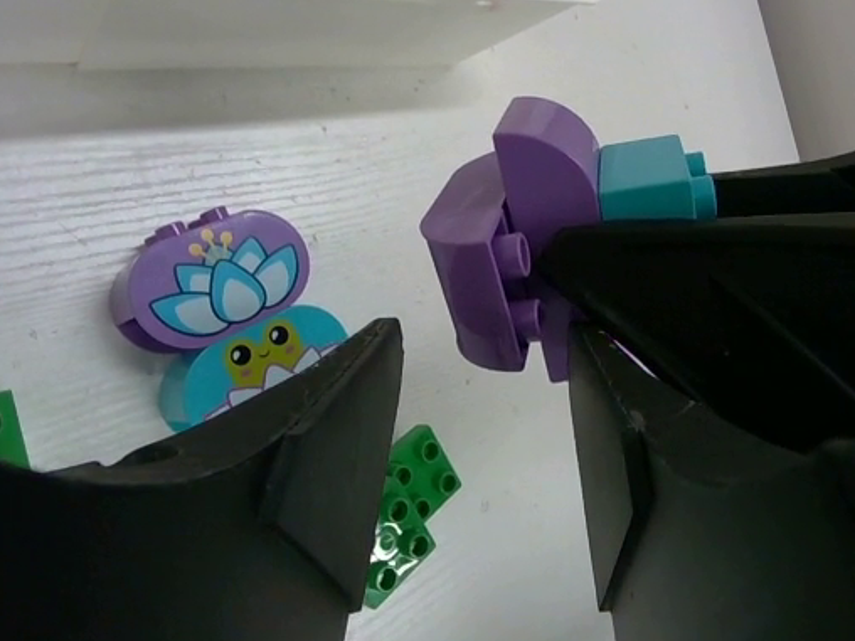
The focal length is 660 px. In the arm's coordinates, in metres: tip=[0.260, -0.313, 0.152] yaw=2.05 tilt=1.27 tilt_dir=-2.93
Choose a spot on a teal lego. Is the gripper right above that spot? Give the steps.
Teal lego: at (647, 177)
Going straight down, the gripper lands at: (492, 333)
Offset right in the image ≈ 0.013 m
Offset up in the image ≈ 0.030 m
Image right, in the arm's axes = (cos(yaw), sin(yaw)) = (cos(2.05), sin(2.05)) = (-0.461, 0.887)
Image up, in the arm's axes = (-sin(yaw), cos(yaw)) = (-0.887, -0.461)
Move = offset right × image right + offset up × image up = 0.013 × (-0.461, 0.887) + 0.030 × (-0.887, -0.461) = (-0.033, -0.002) m
Goal = tip + move = (0.260, -0.313) + (-0.033, -0.002) = (0.227, -0.315) m
Length of the move = √((-0.033)² + (-0.002)²) = 0.033 m
Lined up (within 0.02 m)? 0.033 ≥ 0.02, so no
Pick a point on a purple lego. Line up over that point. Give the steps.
Purple lego: at (209, 276)
Going straight down, the gripper lands at: (492, 333)
Offset right in the image ≈ -0.031 m
Offset up in the image ≈ 0.032 m
Image right, in the arm's axes = (cos(yaw), sin(yaw)) = (cos(2.05), sin(2.05)) = (-0.461, 0.887)
Image up, in the arm's axes = (-sin(yaw), cos(yaw)) = (-0.887, -0.461)
Move = offset right × image right + offset up × image up = -0.031 × (-0.461, 0.887) + 0.032 × (-0.887, -0.461) = (-0.014, -0.042) m
Goal = tip + move = (0.260, -0.313) + (-0.014, -0.042) = (0.246, -0.355) m
Length of the move = √((-0.014)² + (-0.042)²) = 0.044 m
Lined up to begin with (within 0.02 m)? 0.044 ≥ 0.02, so no
